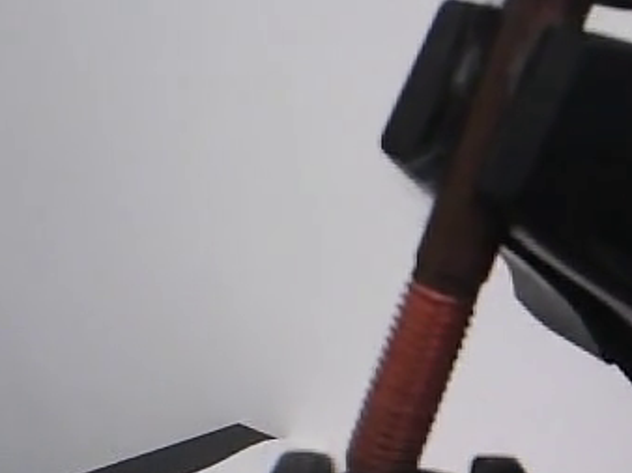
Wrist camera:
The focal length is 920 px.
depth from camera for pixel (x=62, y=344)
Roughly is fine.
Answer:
113 cm
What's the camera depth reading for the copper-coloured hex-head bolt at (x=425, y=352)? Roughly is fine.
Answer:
11 cm
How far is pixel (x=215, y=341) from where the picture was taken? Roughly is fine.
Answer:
100 cm
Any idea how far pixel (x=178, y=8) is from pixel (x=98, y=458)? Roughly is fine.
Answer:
53 cm
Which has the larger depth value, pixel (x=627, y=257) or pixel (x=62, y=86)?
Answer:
pixel (x=62, y=86)
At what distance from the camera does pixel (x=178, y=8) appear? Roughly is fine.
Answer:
99 cm
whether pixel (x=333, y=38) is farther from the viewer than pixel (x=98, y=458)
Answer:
no
